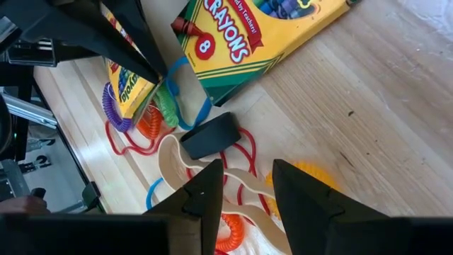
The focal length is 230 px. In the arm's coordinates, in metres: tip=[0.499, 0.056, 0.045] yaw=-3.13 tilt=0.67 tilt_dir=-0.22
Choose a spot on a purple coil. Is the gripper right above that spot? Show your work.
Purple coil: pixel (122, 124)
Going straight down, the gripper lands at: (291, 144)
Error right in the image ≈ -0.188 m
Error up in the image ≈ -0.009 m, ignoring height (the point only appears above the landing spot because of the viewpoint)
Image right, in the arm's axes = (cos(yaw), sin(yaw)) = (cos(-3.13), sin(-3.13)) = (-1.000, -0.012)
Image up, in the arm's axes = (-sin(yaw), cos(yaw)) = (0.012, -1.000)
Move = error right × image right + error up × image up = -0.188 × (-1.000, -0.012) + (-0.009) × (0.012, -1.000) = (0.188, 0.011) m
Target = tip + move = (0.499, 0.056) + (0.188, 0.011) = (0.687, 0.067) m
Distance to move = √(0.188² + 0.011²) = 0.188 m
Lined up (within 0.02 m)? 0.188 ≥ 0.02, so no
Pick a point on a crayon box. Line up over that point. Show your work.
Crayon box: pixel (257, 29)
Going straight down, the gripper lands at: (291, 144)
Error right in the image ≈ -0.018 m
Error up in the image ≈ 0.068 m
Image right, in the arm's axes = (cos(yaw), sin(yaw)) = (cos(-3.13), sin(-3.13)) = (-1.000, -0.012)
Image up, in the arm's axes = (-sin(yaw), cos(yaw)) = (0.012, -1.000)
Move = error right × image right + error up × image up = -0.018 × (-1.000, -0.012) + 0.068 × (0.012, -1.000) = (0.019, -0.068) m
Target = tip + move = (0.499, 0.056) + (0.019, -0.068) = (0.518, -0.012) m
Distance to move = √(0.019² + (-0.068)²) = 0.071 m
Lined up already (within 0.02 m)? 0.071 ≥ 0.02, so no
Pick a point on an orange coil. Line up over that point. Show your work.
Orange coil: pixel (148, 125)
Going straight down, the gripper lands at: (291, 144)
Error right in the image ≈ -0.137 m
Error up in the image ≈ -0.003 m
Image right, in the arm's axes = (cos(yaw), sin(yaw)) = (cos(-3.13), sin(-3.13)) = (-1.000, -0.012)
Image up, in the arm's axes = (-sin(yaw), cos(yaw)) = (0.012, -1.000)
Move = error right × image right + error up × image up = -0.137 × (-1.000, -0.012) + (-0.003) × (0.012, -1.000) = (0.137, 0.005) m
Target = tip + move = (0.499, 0.056) + (0.137, 0.005) = (0.636, 0.061) m
Distance to move = √(0.137² + 0.005²) = 0.137 m
Lined up already (within 0.02 m)? 0.137 ≥ 0.02, so no
